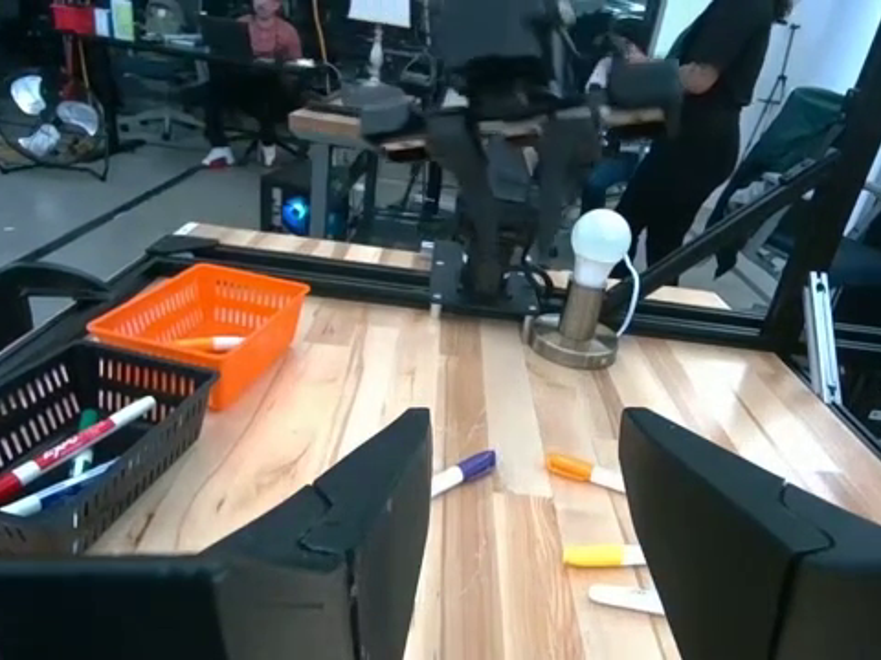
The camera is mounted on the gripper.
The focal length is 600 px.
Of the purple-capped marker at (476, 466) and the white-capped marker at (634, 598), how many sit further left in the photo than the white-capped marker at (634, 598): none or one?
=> one
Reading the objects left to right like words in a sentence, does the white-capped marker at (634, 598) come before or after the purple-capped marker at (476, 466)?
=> after
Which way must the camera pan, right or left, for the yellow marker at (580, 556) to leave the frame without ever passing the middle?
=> left
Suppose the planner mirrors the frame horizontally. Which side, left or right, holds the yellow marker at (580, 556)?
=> left
